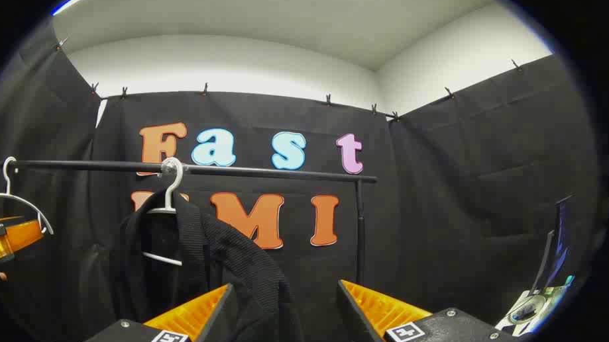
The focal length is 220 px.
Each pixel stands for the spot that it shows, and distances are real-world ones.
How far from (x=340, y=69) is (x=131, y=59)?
267.9 cm

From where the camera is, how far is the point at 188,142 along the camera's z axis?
3.452ft

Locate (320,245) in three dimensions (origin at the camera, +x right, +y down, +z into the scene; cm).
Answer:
(9.9, 47.8, 114.1)

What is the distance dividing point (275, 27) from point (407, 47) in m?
1.844

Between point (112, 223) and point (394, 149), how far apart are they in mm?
2045

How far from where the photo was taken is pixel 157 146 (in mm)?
982

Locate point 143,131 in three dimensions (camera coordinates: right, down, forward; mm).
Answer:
(-937, -288, 971)

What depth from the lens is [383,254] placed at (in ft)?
4.154

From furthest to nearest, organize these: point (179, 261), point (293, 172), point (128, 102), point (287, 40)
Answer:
point (287, 40) > point (128, 102) > point (293, 172) > point (179, 261)

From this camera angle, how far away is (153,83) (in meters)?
1.579

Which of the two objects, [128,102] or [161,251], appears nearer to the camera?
[161,251]

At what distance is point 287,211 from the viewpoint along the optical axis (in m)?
1.124

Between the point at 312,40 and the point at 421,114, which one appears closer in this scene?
the point at 421,114

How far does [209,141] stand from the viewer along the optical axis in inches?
42.79

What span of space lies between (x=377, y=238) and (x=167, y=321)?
4.595 ft

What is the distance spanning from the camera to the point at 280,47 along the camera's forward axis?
2.350 m

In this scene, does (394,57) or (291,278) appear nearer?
(291,278)

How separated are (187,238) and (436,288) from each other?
144.0cm

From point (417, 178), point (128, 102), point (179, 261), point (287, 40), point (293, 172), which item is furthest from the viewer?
point (287, 40)

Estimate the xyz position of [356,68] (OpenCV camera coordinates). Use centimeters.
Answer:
(81.8, -176.8, 281.4)

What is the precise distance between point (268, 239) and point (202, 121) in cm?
85.8

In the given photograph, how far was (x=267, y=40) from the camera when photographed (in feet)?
7.575

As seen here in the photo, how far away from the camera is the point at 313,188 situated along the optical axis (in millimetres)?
1212
